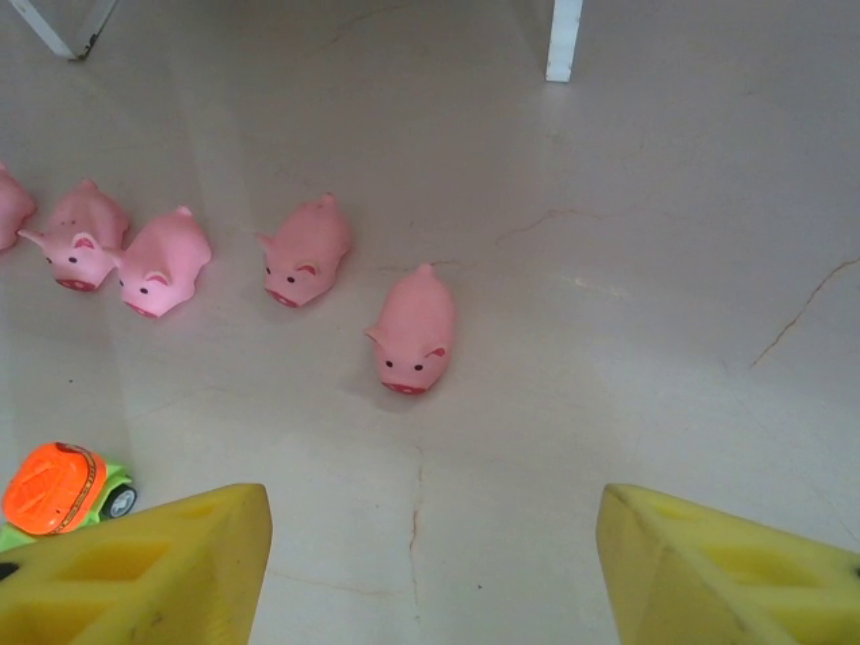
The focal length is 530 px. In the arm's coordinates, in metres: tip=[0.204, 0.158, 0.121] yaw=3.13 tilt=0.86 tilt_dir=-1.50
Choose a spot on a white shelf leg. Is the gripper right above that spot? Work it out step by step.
White shelf leg: at (559, 54)
Where the gripper would land: (461, 526)
Gap right in the image ≈ 0.051 m
Gap up in the image ≈ 0.210 m
Image right, in the arm's axes = (cos(yaw), sin(yaw)) = (cos(3.13), sin(3.13)) = (-1.000, 0.012)
Image up, in the arm's axes = (-sin(yaw), cos(yaw)) = (-0.012, -1.000)
Move = gap right · image right + gap up · image up = 0.051 · (-1.000, 0.012) + 0.210 · (-0.012, -1.000) = (-0.054, -0.209) m
New position = tip + move = (0.204, 0.158) + (-0.054, -0.209) = (0.150, -0.051) m
Distance to move = √((-0.054)² + (-0.209)²) = 0.216 m
Lined up (within 0.02 m)? 0.216 ≥ 0.02, so no
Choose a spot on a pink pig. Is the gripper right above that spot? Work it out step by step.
Pink pig: at (410, 335)
Where the gripper would land: (461, 526)
Gap right in the image ≈ -0.017 m
Gap up in the image ≈ 0.067 m
Image right, in the arm's axes = (cos(yaw), sin(yaw)) = (cos(3.13), sin(3.13)) = (-1.000, 0.012)
Image up, in the arm's axes = (-sin(yaw), cos(yaw)) = (-0.012, -1.000)
Move = gap right · image right + gap up · image up = -0.017 · (-1.000, 0.012) + 0.067 · (-0.012, -1.000) = (0.016, -0.067) m
New position = tip + move = (0.204, 0.158) + (0.016, -0.067) = (0.220, 0.091) m
Distance to move = √(0.016² + (-0.067)²) = 0.069 m
Lined up (within 0.02 m)? 0.069 ≥ 0.02, so no
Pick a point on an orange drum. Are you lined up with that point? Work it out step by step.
Orange drum: at (55, 489)
Where the gripper would land: (461, 526)
Gap right in the image ≈ -0.139 m
Gap up in the image ≈ 0.010 m
Image right, in the arm's axes = (cos(yaw), sin(yaw)) = (cos(3.13), sin(3.13)) = (-1.000, 0.012)
Image up, in the arm's axes = (-sin(yaw), cos(yaw)) = (-0.012, -1.000)
Move = gap right · image right + gap up · image up = -0.139 · (-1.000, 0.012) + 0.010 · (-0.012, -1.000) = (0.139, -0.012) m
New position = tip + move = (0.204, 0.158) + (0.139, -0.012) = (0.343, 0.146) m
Distance to move = √(0.139² + (-0.012)²) = 0.140 m
Lined up (within 0.02 m)? 0.140 ≥ 0.02, so no
